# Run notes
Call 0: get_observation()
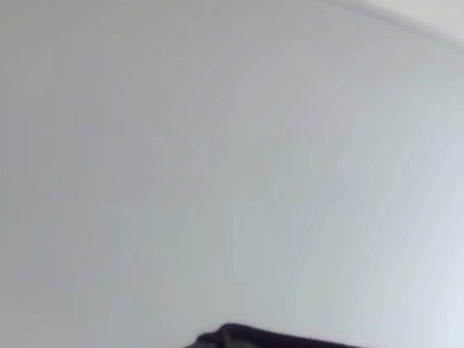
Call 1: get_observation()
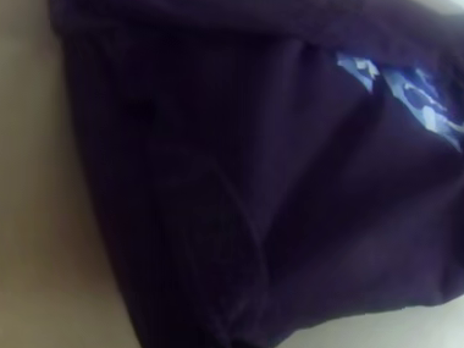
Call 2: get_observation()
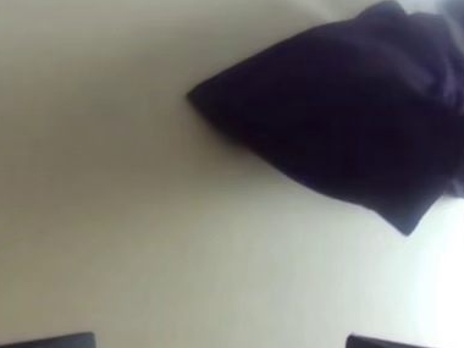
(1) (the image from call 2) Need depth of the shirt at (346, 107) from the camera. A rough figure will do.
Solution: Maybe 13 inches.
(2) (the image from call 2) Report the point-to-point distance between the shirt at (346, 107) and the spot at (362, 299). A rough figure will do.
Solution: My estimate is 6 inches.
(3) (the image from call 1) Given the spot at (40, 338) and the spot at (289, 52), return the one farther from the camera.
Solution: The spot at (289, 52).
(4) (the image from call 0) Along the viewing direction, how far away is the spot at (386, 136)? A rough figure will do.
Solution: Roughly 33 inches.
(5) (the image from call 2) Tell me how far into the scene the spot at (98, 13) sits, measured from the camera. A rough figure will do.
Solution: The depth is 13 inches.
